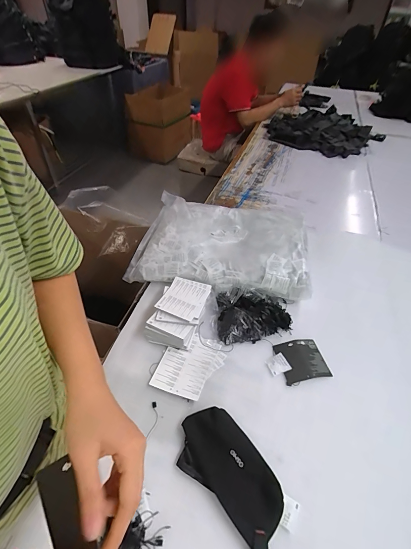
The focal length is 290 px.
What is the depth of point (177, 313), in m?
0.622
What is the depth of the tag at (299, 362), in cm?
60.5
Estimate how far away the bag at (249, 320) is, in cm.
66.5
